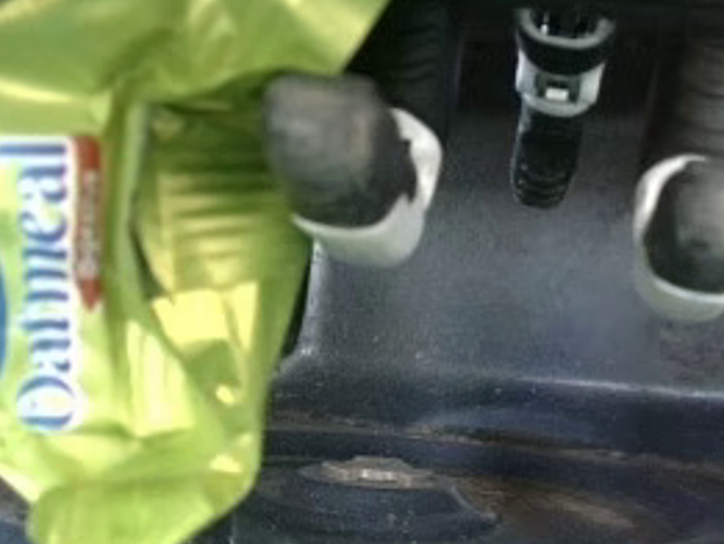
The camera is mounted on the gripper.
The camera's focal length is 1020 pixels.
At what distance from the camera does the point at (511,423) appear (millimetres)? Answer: The point at (511,423) lies at roughly 464 mm from the camera.
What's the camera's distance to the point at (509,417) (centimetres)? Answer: The point at (509,417) has a depth from the camera of 46.5 cm.
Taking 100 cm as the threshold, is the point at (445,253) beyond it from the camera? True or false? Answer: False
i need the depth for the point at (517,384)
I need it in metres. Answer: The estimated depth of the point at (517,384) from the camera is 0.465 m.
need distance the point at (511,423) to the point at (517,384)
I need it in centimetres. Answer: The distance separating the point at (511,423) and the point at (517,384) is roughly 1.8 cm.
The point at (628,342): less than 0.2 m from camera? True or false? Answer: False
